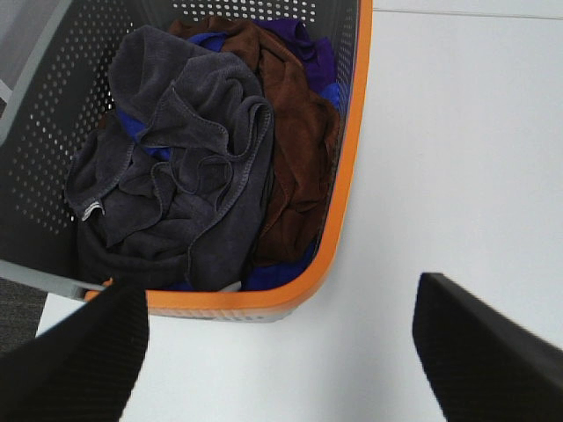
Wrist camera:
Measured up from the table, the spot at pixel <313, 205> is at 6.4 centimetres.
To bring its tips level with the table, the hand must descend 31.4 centimetres.
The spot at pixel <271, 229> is 7.5 centimetres above the table.
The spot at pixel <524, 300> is 0.0 centimetres above the table.
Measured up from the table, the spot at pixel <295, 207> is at 6.9 centimetres.
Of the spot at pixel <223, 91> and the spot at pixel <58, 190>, the spot at pixel <223, 91> is higher.
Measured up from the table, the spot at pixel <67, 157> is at 7.8 centimetres.
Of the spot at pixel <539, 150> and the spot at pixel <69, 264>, the spot at pixel <69, 264> is higher.
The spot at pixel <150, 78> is 10.2 centimetres above the table.
